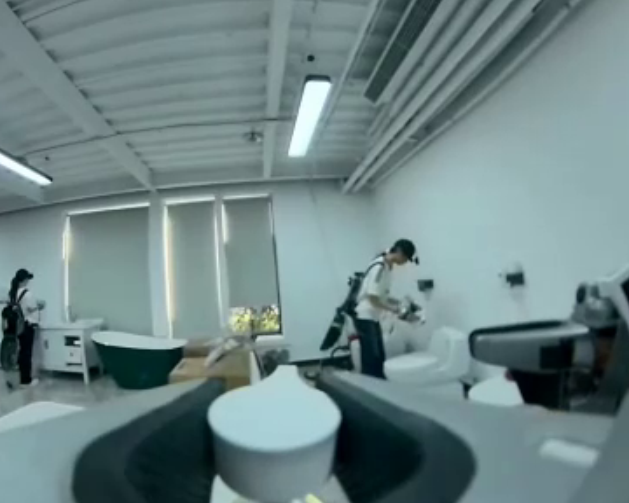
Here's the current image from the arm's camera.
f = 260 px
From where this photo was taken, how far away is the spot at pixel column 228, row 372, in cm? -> 207.5 cm
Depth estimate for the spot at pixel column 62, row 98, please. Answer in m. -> 1.261 m
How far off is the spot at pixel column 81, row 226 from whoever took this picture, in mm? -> 3160 mm
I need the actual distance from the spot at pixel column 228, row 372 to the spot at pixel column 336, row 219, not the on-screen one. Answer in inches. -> 106.1 in
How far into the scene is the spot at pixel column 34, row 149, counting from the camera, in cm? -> 184.2 cm
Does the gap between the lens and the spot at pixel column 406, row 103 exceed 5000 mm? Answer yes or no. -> no
